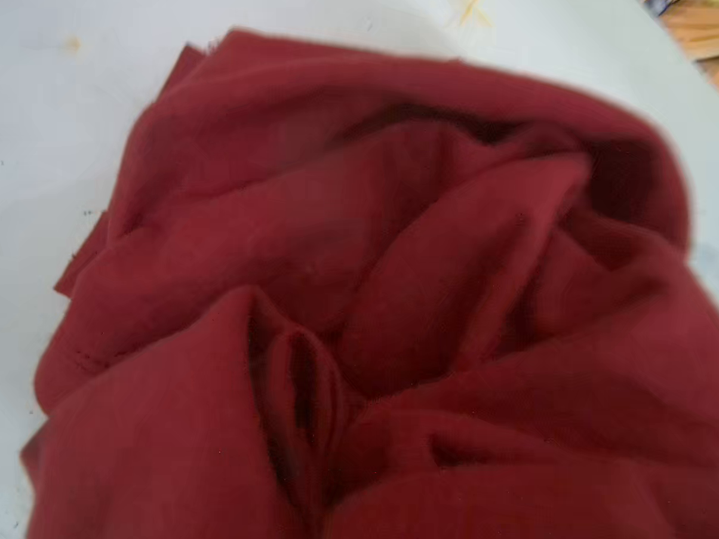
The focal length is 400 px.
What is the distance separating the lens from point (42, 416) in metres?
0.12

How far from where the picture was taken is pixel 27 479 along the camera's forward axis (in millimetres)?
114

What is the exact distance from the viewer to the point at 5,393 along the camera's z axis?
117 mm

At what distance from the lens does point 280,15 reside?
18.1cm

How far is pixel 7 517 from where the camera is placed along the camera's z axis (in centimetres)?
11.2

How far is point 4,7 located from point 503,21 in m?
0.24

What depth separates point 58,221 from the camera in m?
0.13

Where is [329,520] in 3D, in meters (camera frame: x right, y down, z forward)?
(-0.006, 0.045, 0.076)

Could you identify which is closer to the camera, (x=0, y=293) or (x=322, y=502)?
(x=322, y=502)

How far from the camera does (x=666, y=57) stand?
0.30 metres

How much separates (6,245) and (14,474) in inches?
2.67

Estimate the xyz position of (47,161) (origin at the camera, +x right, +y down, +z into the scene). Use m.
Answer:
(-0.109, -0.035, 0.132)

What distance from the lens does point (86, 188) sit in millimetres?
136

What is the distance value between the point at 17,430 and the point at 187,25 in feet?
0.50

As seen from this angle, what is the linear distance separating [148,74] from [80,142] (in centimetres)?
3.7

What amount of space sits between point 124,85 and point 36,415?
0.11 meters

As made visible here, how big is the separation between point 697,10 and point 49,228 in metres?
0.43

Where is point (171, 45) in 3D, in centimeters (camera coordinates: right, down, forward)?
(-7.7, -8.5, 15.8)

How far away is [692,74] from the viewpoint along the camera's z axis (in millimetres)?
308
